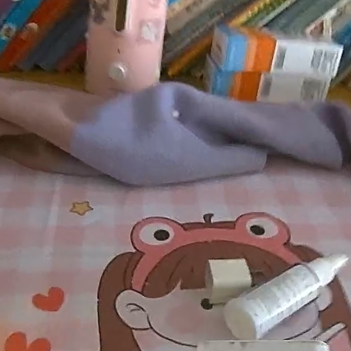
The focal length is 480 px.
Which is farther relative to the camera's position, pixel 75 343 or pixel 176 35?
pixel 176 35

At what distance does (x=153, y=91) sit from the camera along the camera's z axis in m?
0.459

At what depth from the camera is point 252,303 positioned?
1.004ft

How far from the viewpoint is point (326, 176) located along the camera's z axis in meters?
0.505

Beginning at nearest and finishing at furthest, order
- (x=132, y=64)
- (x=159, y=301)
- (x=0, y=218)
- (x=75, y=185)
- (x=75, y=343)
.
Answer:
1. (x=75, y=343)
2. (x=159, y=301)
3. (x=0, y=218)
4. (x=75, y=185)
5. (x=132, y=64)

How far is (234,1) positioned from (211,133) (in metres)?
0.187

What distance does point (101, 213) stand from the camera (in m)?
0.422

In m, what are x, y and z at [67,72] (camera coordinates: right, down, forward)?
(-0.136, -0.129, 0.581)

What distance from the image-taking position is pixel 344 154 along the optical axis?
0.515 m

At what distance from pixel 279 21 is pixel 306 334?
0.385 metres

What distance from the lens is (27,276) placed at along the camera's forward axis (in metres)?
0.355

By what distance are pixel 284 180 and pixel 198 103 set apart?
121 millimetres

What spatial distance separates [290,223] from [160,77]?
25.7cm

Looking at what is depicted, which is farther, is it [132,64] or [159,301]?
[132,64]

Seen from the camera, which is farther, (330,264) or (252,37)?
(252,37)

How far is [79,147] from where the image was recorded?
428 mm

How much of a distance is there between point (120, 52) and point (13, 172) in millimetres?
161

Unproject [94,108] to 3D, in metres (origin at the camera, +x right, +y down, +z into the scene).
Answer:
(-0.076, -0.063, 0.441)

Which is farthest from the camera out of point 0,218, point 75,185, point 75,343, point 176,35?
point 176,35

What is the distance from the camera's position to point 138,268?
1.218ft

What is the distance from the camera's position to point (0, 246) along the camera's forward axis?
380 mm

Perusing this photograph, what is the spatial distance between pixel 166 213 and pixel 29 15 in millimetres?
306

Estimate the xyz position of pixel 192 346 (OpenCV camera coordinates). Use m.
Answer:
(0.010, 0.115, 0.311)
